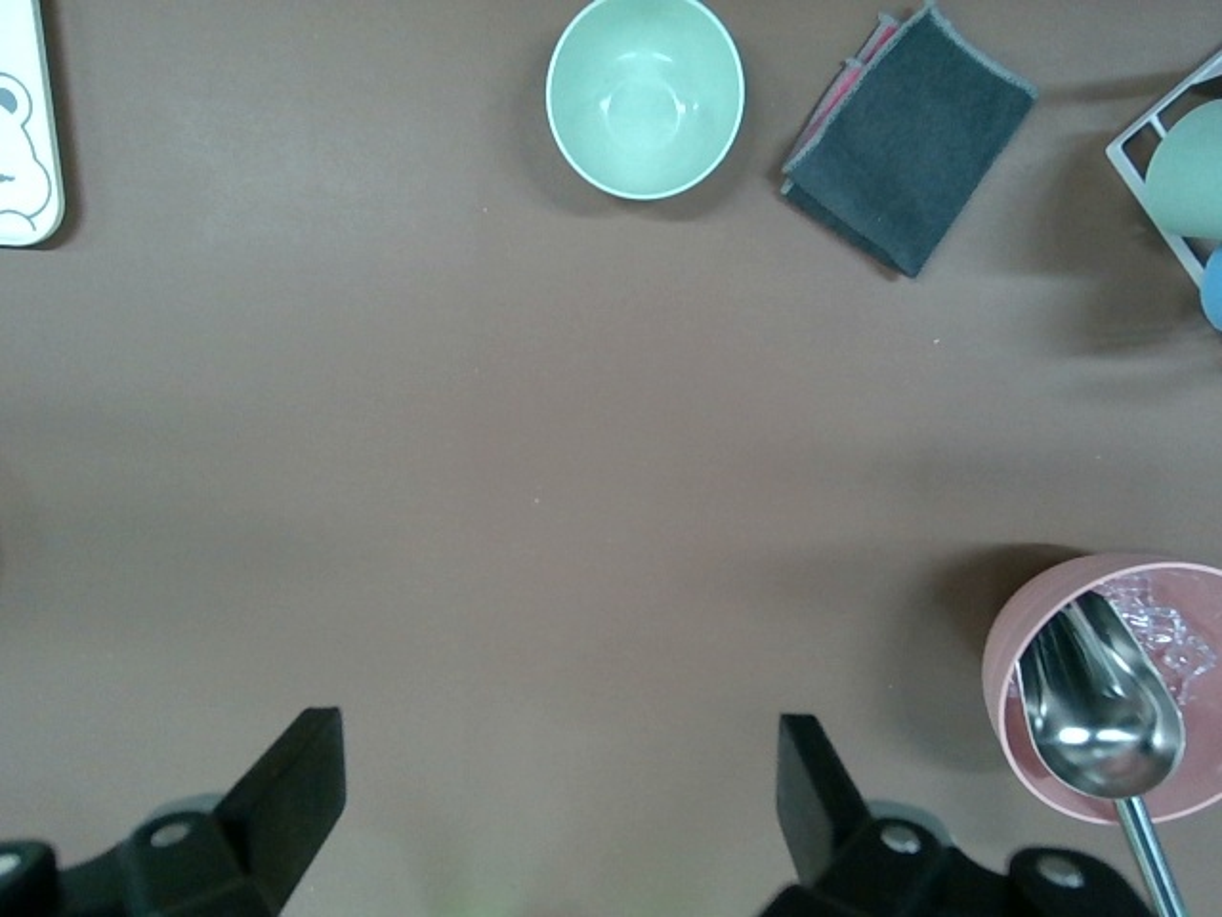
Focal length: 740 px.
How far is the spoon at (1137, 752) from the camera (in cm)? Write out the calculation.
Actual size ≈ 8.3 cm
Endpoints: (1080, 791), (1183, 722)
Apparent size = √((1183 - 1080)² + (791 - 722)²) = 124 px
Depth = focal length × actual size / apparent size = 740 × 8.3 / 124 = 49.5 cm
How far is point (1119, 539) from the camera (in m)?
0.559
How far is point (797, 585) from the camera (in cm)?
57.0
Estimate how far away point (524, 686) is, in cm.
59.2
